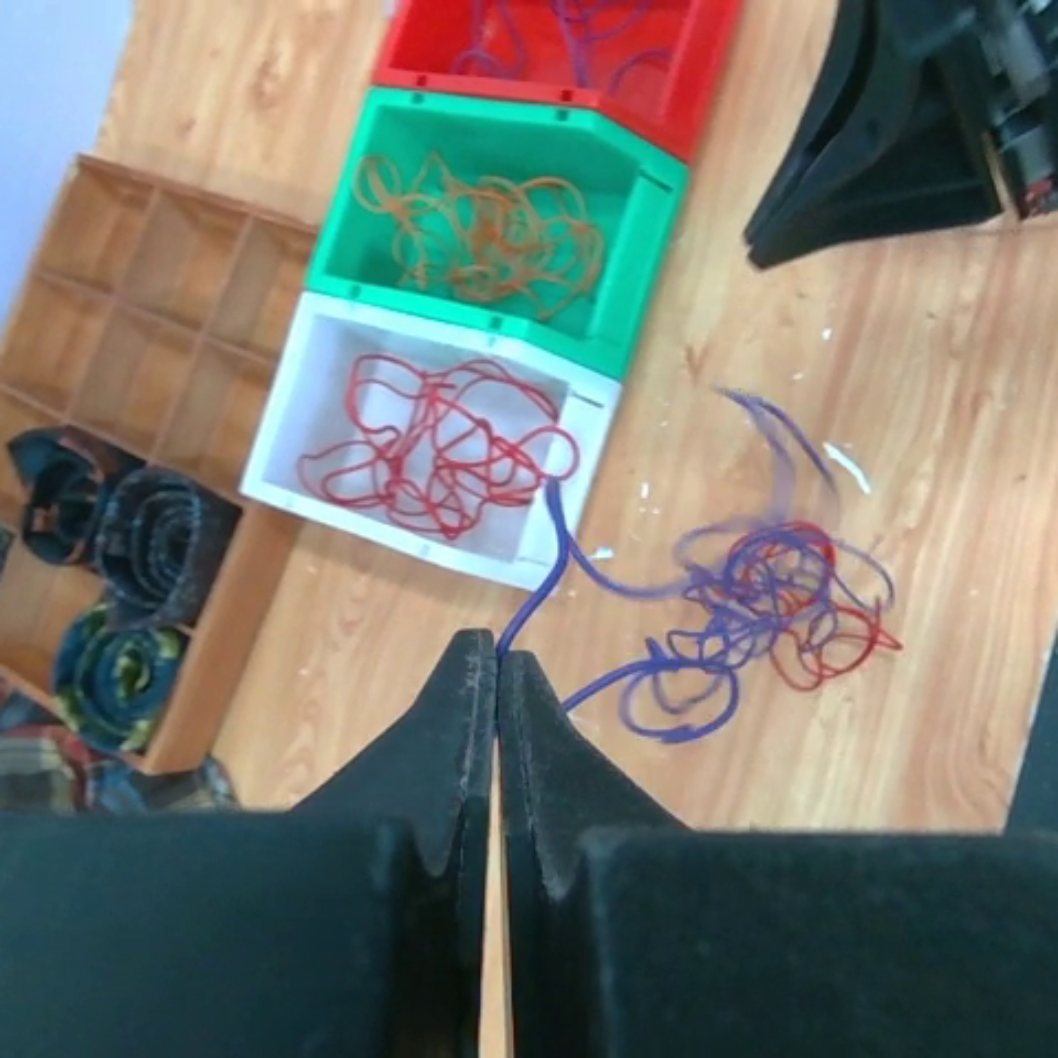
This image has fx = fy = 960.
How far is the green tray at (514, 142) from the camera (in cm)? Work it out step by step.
True span ~ 18.4 cm
Opposite edges: (344, 170), (659, 262)
Apparent span = sqrt((659 - 344)**2 + (262 - 170)**2) = 328 px
Distance from the camera = focal length * true span / apparent span = 960 * 18.4 / 328 = 53.9 cm
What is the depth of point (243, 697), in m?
0.618
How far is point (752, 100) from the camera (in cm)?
52.9
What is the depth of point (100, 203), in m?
0.686
